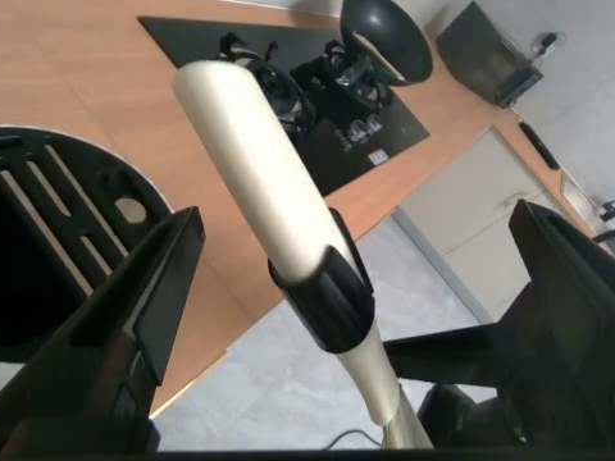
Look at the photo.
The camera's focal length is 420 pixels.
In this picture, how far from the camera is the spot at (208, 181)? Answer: About 0.590 m
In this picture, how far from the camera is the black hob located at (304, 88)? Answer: About 0.834 m
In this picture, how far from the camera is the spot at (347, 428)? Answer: About 1.544 m
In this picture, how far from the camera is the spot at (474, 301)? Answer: About 2.138 m
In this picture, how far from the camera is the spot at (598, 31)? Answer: About 1.683 m
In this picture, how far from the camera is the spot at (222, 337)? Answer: About 0.468 m
